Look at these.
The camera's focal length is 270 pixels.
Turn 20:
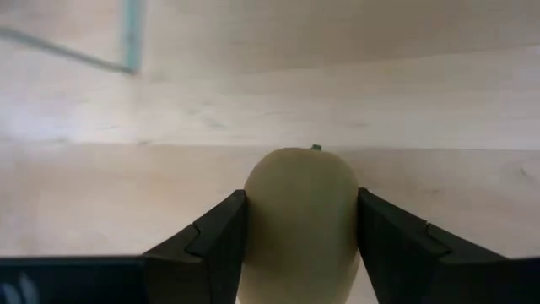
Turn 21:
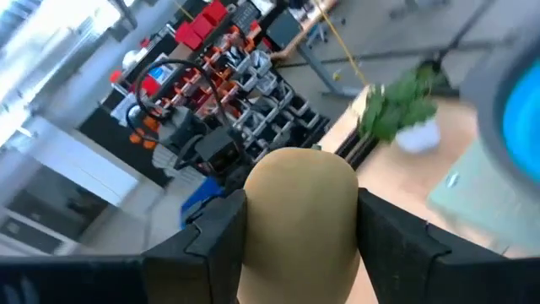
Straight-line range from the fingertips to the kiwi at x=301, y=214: 2.0 centimeters.
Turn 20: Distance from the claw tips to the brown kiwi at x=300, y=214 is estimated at 1.8 centimeters.
